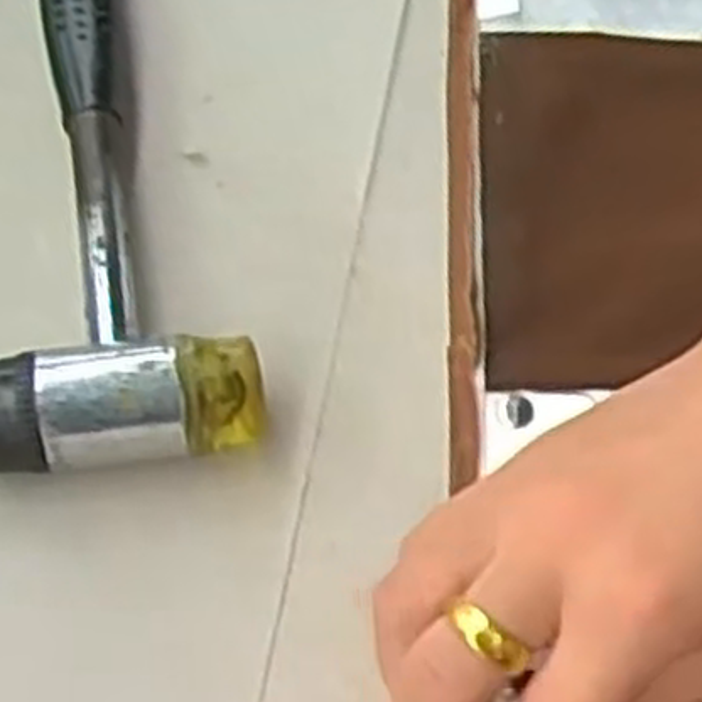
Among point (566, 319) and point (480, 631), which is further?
point (566, 319)

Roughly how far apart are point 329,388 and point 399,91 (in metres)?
0.11

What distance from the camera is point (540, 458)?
270mm

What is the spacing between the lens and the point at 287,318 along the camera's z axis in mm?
350

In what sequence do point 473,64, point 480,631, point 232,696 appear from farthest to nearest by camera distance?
point 473,64 > point 232,696 > point 480,631

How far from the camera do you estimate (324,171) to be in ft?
1.25

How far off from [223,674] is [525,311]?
0.12 m

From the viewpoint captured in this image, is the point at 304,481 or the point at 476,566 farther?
the point at 304,481

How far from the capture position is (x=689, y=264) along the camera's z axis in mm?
347

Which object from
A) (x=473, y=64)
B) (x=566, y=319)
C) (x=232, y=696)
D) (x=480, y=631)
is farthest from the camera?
(x=473, y=64)

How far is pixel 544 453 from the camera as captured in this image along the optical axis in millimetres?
273

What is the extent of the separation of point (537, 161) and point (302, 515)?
12.6cm

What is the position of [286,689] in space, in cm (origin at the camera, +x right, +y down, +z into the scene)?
(-1.5, 7.8, 29.7)

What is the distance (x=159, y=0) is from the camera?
15.94 inches

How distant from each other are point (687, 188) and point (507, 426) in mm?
92

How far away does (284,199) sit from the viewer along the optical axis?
373 millimetres

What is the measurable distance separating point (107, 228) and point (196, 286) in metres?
0.03

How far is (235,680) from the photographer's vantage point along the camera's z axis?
0.30 meters

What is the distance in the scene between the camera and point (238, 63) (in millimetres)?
400

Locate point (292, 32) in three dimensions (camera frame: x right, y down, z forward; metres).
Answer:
(-0.018, -0.099, 0.412)

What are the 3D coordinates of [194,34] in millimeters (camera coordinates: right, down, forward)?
(-47, -95, 400)

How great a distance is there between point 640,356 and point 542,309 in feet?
0.10

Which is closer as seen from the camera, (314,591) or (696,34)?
(314,591)
